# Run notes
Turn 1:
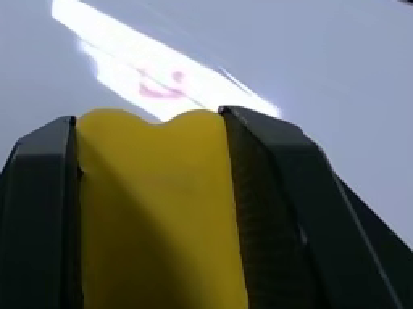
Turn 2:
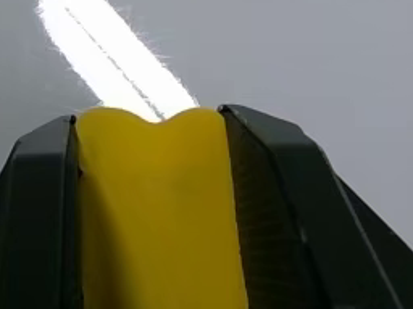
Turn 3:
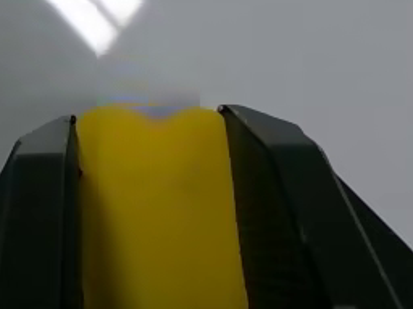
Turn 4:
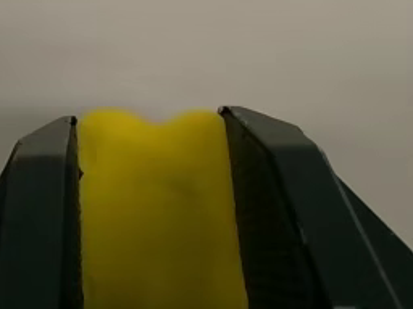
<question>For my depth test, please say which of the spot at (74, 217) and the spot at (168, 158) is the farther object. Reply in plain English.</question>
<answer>Between the spot at (74, 217) and the spot at (168, 158), the greater distance from the camera belongs to the spot at (168, 158).</answer>
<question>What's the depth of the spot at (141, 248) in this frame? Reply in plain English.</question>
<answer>The depth at the spot at (141, 248) is 9.0 centimetres.</answer>
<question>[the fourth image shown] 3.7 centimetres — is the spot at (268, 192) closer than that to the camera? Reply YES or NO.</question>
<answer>NO.</answer>
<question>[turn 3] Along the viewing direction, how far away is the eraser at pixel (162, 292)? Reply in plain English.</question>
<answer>The camera is separated from the eraser at pixel (162, 292) by 8.8 centimetres.</answer>
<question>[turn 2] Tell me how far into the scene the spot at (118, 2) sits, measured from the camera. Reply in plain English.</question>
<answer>The camera is separated from the spot at (118, 2) by 15.4 centimetres.</answer>
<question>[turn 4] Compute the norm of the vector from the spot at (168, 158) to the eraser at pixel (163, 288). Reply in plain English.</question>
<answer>Taking depth into account, the spot at (168, 158) and the eraser at pixel (163, 288) are 1.9 centimetres apart.</answer>
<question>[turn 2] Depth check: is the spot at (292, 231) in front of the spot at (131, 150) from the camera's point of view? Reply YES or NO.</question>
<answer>YES.</answer>
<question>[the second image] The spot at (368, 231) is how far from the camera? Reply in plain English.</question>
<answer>The distance between the lens and the spot at (368, 231) is 7.7 centimetres.</answer>
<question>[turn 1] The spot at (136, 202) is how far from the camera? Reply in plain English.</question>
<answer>The spot at (136, 202) lies at roughly 9.3 centimetres from the camera.</answer>
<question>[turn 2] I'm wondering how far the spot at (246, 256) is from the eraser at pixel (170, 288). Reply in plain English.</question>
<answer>The eraser at pixel (170, 288) and the spot at (246, 256) sit about 1.1 centimetres from each other.</answer>
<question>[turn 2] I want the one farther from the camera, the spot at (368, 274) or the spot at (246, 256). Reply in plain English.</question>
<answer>Of the spot at (368, 274) and the spot at (246, 256), the more remote from the camera is the spot at (246, 256).</answer>
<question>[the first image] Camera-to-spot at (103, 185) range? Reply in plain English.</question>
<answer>From the lens, the spot at (103, 185) is about 9.4 centimetres away.</answer>
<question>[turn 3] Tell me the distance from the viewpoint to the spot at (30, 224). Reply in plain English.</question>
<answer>In camera coordinates, the spot at (30, 224) has a depth of 6.8 centimetres.</answer>
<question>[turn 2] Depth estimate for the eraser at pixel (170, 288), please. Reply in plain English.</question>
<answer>The estimated depth of the eraser at pixel (170, 288) from the camera is 8.9 centimetres.</answer>
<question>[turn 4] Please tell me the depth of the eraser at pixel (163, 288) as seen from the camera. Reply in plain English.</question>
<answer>Looking through the camera, the eraser at pixel (163, 288) is about 8.9 centimetres away.</answer>
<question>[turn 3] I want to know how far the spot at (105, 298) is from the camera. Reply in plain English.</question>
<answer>The camera is separated from the spot at (105, 298) by 8.6 centimetres.</answer>
